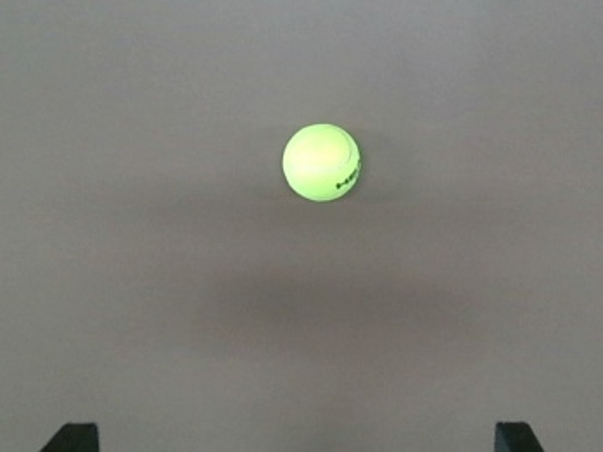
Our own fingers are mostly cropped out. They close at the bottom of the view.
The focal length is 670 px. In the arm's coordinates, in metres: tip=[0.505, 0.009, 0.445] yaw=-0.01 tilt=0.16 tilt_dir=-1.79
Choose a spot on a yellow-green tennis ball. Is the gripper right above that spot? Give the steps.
Yellow-green tennis ball: pixel (323, 154)
Spot straight below the gripper: (345, 140)
Gap right in the image ≈ -0.017 m
Gap up in the image ≈ -0.009 m
Image right, in the arm's axes = (cos(yaw), sin(yaw)) = (cos(-0.01), sin(-0.01)) = (1.000, -0.010)
Image up, in the arm's axes = (-sin(yaw), cos(yaw)) = (0.010, 1.000)
Move = gap right × image right + gap up × image up = -0.017 × (1.000, -0.010) + (-0.009) × (0.010, 1.000) = (-0.017, -0.009) m
Target = tip + move = (0.505, 0.009) + (-0.017, -0.009) = (0.488, 0.000) m
Distance to move = √((-0.017)² + (-0.009)²) = 0.019 m
Lined up (within 0.02 m)? 0.019 < 0.02, so yes
